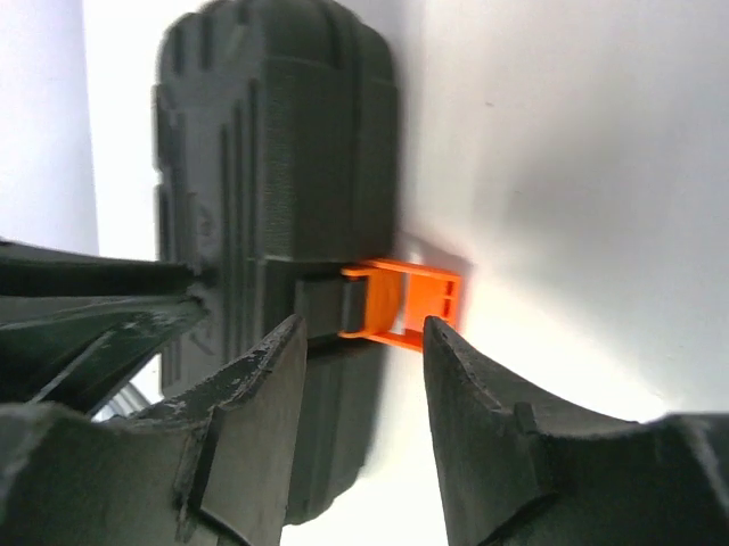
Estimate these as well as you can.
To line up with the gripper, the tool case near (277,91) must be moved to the right in this image.
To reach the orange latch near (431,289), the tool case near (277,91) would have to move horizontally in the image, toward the right.
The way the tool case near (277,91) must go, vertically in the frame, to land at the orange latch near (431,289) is down.
